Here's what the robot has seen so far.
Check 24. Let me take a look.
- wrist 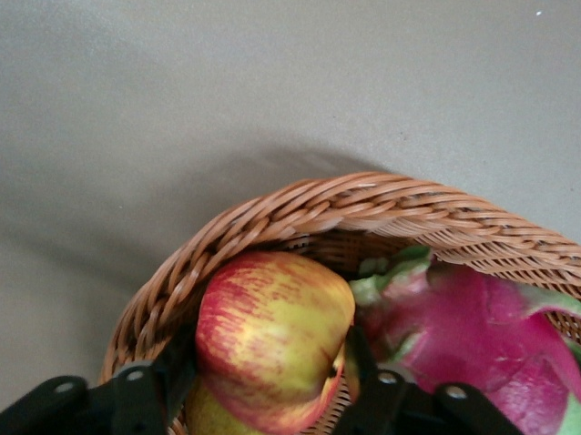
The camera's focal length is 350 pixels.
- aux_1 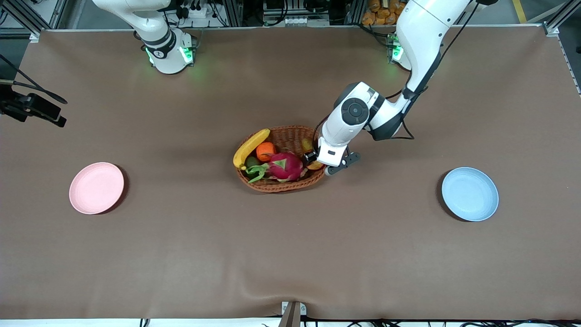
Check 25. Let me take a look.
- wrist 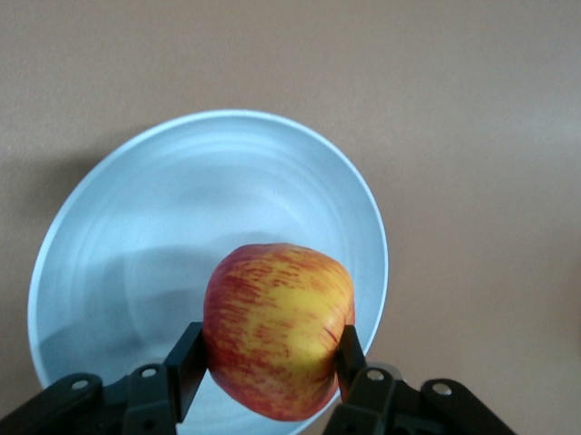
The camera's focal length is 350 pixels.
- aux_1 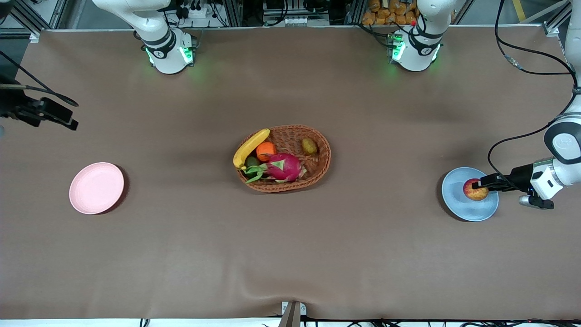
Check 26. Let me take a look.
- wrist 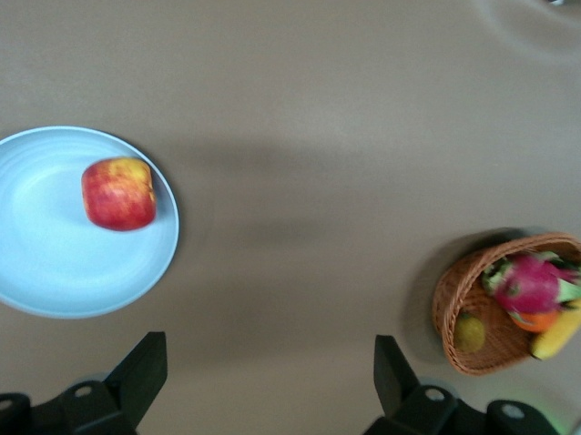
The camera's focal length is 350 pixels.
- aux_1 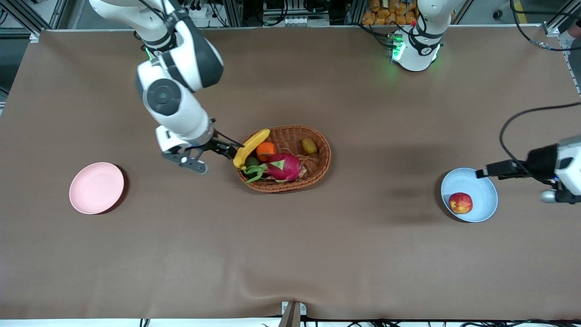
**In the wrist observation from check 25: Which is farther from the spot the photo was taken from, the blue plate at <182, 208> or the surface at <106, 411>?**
blue plate at <182, 208>

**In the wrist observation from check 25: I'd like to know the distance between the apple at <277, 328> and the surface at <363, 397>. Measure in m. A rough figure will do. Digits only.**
0.04

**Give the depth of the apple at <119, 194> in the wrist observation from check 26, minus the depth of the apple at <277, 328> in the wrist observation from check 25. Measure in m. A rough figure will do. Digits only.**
0.20

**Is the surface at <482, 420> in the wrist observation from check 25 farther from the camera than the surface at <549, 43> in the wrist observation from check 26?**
No

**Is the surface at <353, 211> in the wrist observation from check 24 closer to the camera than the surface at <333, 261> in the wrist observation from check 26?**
Yes

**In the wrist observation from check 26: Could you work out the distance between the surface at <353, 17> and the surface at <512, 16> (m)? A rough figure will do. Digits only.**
0.28

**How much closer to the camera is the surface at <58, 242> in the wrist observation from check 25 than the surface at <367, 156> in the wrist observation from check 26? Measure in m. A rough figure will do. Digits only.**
0.34

